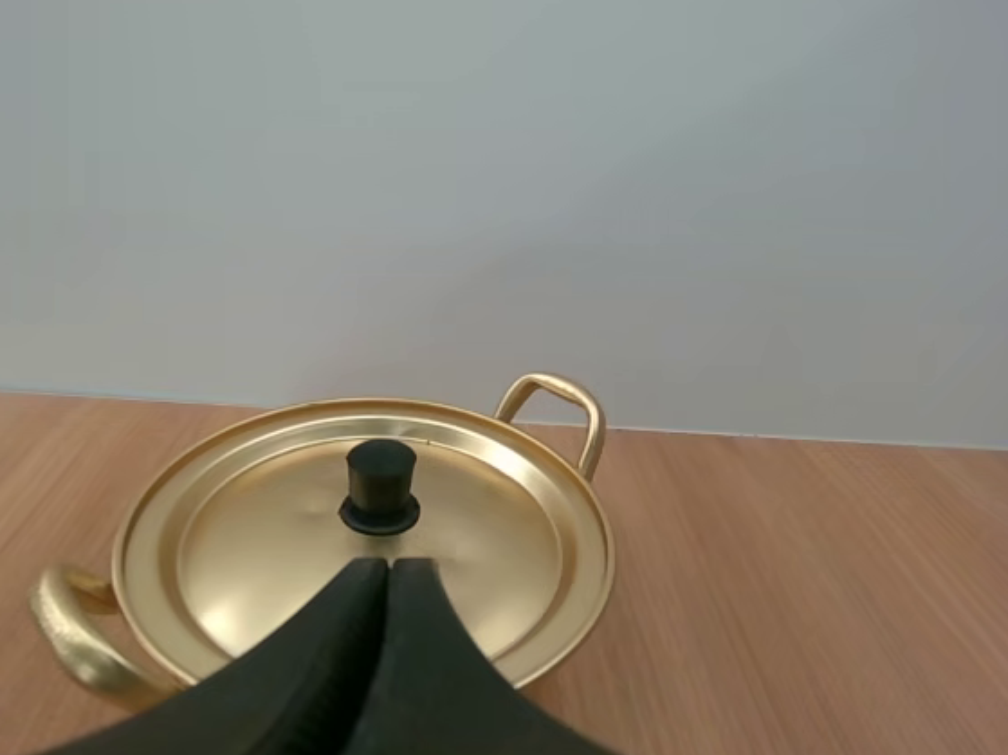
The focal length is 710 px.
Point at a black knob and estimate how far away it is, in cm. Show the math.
Location: (383, 485)
Edge pixels: (379, 440), (379, 534)
Apparent span = 534 - 440 = 94 px
Physical span ≈ 3.1 cm
Distance from the camera = focal length · physical span / apparent span = 710 · 3.1 / 94 = 23.4 cm
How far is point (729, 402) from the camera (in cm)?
44.6
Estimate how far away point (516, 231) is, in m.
0.387
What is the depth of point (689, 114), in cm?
35.7
